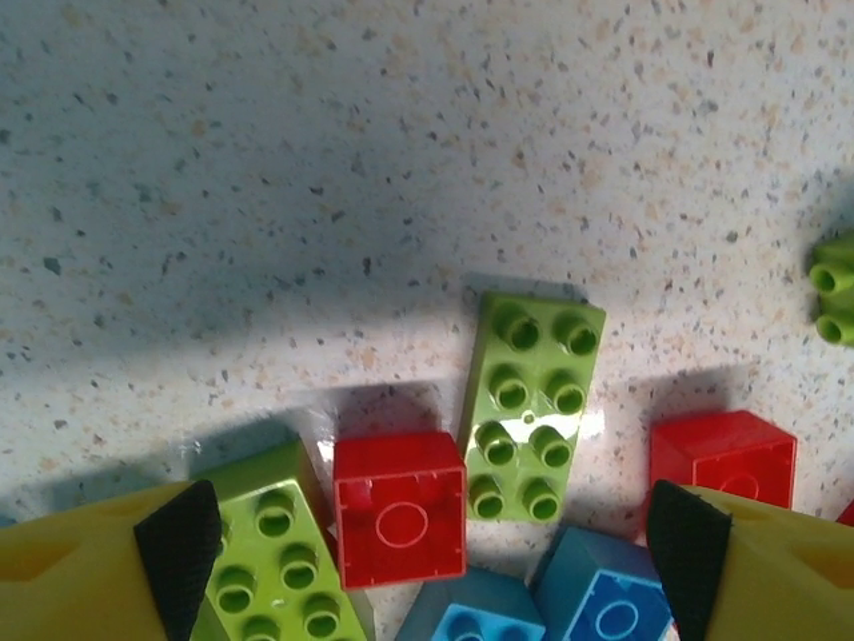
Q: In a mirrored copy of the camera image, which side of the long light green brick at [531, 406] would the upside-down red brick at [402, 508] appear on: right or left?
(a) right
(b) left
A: (a) right
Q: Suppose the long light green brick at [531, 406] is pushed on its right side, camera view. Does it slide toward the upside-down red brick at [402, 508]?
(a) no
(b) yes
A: (b) yes
